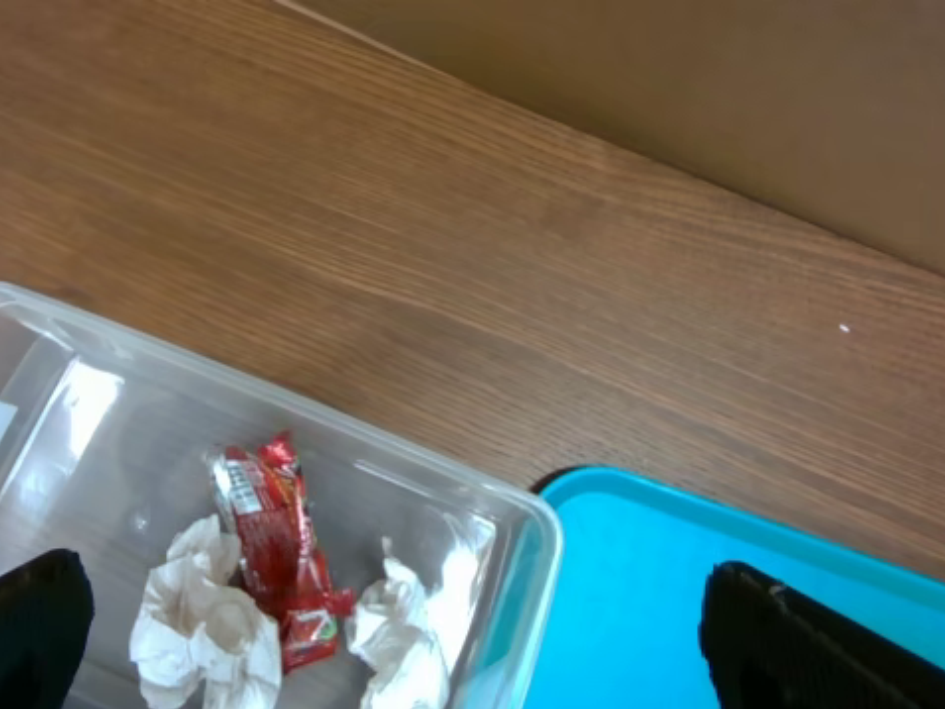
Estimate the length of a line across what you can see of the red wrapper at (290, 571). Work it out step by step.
Physical size ≈ 12.0 cm
Endpoints: (242, 450), (325, 656)
Size in pixels = sqrt((325 - 242)^2 + (656 - 450)^2) = 222 px
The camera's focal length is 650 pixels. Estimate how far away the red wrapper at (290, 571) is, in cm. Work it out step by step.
Distance from the camera = focal length * physical size / size in pixels = 650 * 12.0 / 222 = 35.1 cm
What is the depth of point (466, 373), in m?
0.418
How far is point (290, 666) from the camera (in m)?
0.345
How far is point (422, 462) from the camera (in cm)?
30.0
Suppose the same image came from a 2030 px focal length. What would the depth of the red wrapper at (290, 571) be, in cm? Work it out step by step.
Distance from the camera = focal length * physical size / size in pixels = 2030 * 12.0 / 222 = 109.7 cm
